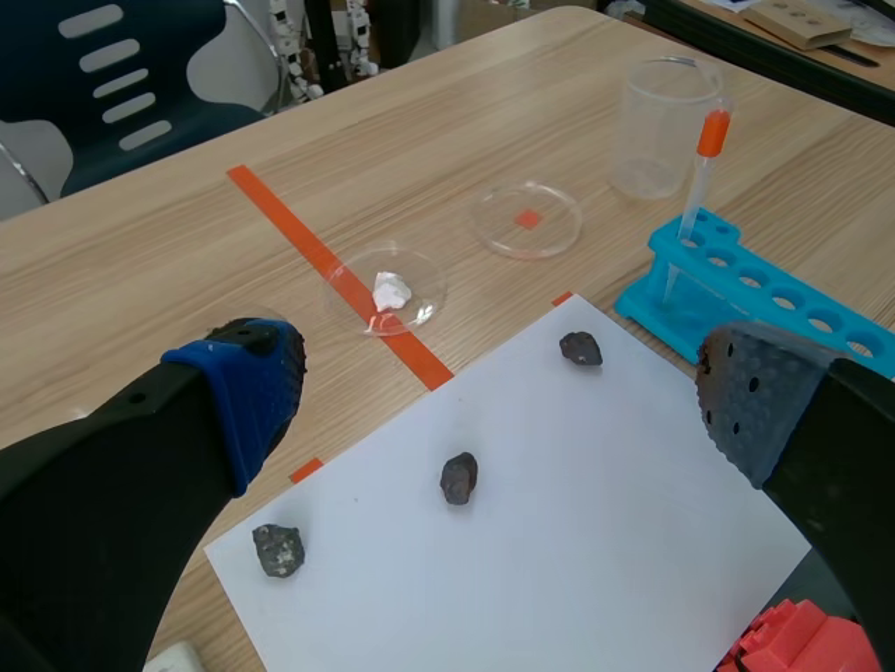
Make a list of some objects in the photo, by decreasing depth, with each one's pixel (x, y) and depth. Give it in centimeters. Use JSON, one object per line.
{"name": "dark blue chair", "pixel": [109, 76], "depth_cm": 98.2}
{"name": "clear petri dish", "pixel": [529, 219], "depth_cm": 46.5}
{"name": "clear plastic beaker", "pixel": [664, 107], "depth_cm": 41.9}
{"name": "clear petri dish", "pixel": [347, 289], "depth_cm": 41.9}
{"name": "white powder chunk", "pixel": [390, 291], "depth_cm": 39.7}
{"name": "dark gray rock", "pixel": [579, 347], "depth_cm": 35.8}
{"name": "blue test tube rack", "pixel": [702, 283], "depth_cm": 32.6}
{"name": "white paper sheet", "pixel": [565, 501], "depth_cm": 31.1}
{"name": "dark gray rock", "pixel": [459, 475], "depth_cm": 30.1}
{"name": "dark gray rock", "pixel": [280, 550], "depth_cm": 27.9}
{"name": "dropper with orange bulb", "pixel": [716, 125], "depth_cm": 27.3}
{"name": "red plastic object", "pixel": [786, 637], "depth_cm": 23.8}

